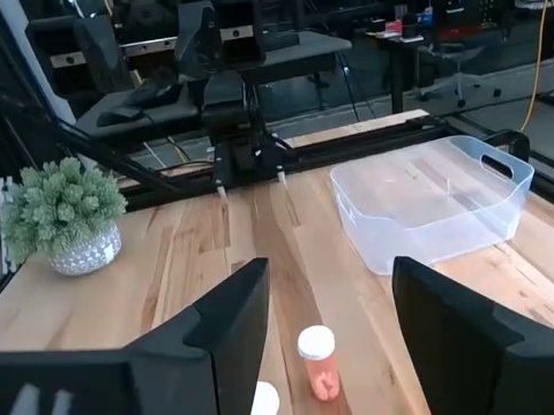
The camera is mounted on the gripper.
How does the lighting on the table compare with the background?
The table is brightly lit, while the background is much darker.

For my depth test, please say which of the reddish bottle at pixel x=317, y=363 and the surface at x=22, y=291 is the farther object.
the surface at x=22, y=291

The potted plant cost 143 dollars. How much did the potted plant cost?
The potted plant cost 143 dollars.

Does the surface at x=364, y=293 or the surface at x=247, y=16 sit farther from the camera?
the surface at x=364, y=293

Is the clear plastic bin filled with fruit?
No, it looks empty.

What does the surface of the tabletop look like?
It has a wood grain pattern with lighter and darker brown strips.

